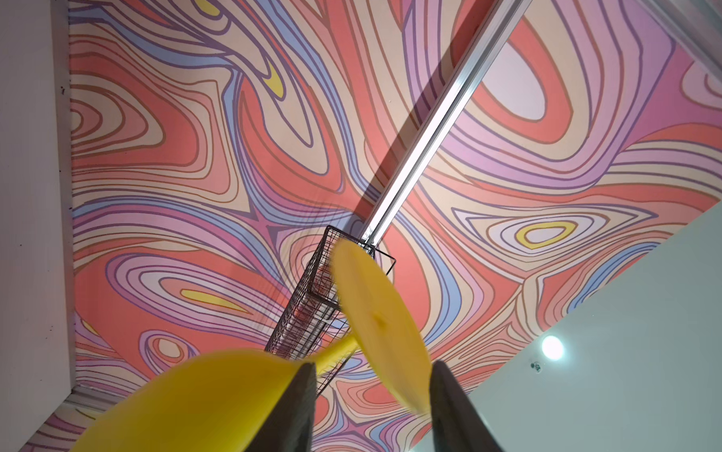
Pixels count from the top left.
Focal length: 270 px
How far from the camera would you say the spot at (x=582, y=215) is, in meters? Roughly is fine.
The camera is 0.46 meters from the spot at (x=582, y=215).
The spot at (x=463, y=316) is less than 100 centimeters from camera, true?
yes
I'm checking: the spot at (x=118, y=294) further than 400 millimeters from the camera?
yes
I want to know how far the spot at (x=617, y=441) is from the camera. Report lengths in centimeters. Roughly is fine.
I'd say 118 centimeters.
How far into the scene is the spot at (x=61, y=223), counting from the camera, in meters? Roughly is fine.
0.45 meters from the camera.
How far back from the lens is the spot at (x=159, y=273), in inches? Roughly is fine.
22 inches or so.
